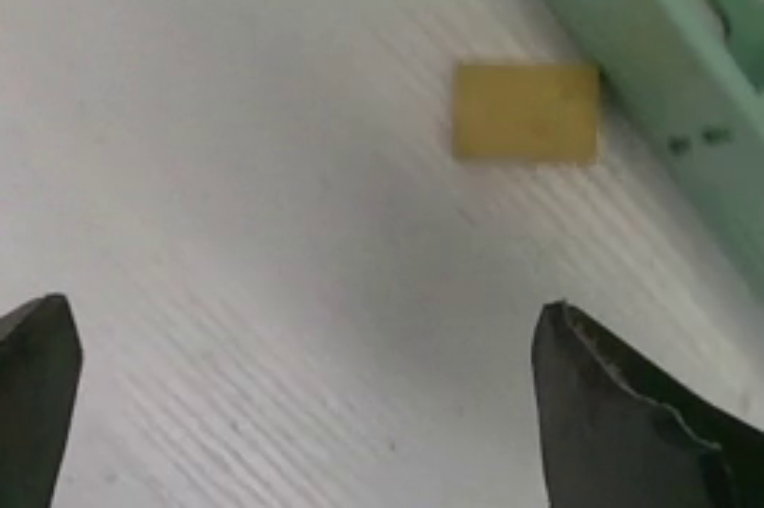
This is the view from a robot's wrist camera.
(1) What's the real length of the small tan block, longest dimension? Tell me briefly.
Solution: The longest visible dimension of the small tan block is 3.1cm.
(2) Width across the small tan block, please. Tell me briefly.
Solution: Width-wise, the small tan block comes in at 2.1cm.
